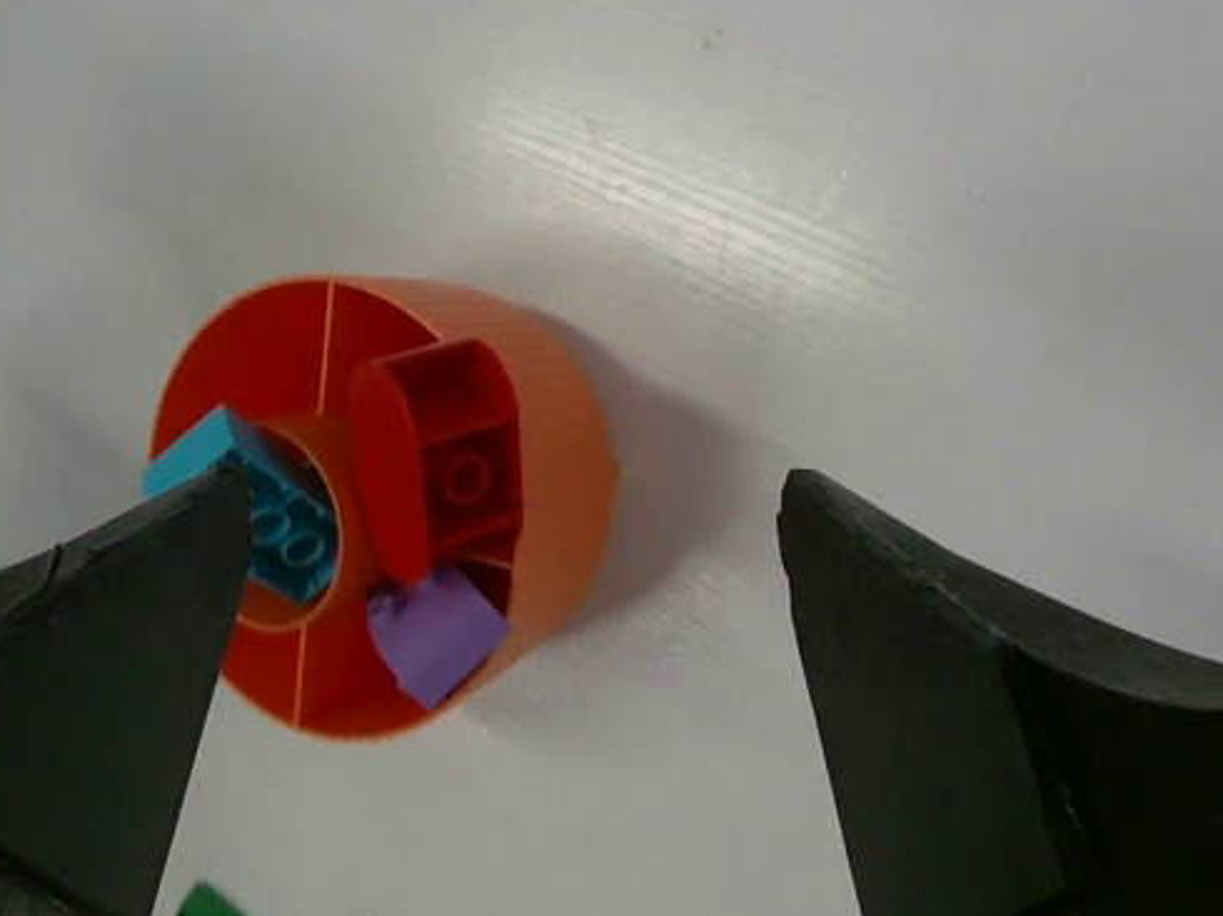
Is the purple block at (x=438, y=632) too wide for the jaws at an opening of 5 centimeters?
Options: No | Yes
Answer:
No
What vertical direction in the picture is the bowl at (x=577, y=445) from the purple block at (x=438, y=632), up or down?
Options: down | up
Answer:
up
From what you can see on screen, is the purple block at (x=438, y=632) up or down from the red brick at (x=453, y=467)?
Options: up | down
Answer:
down
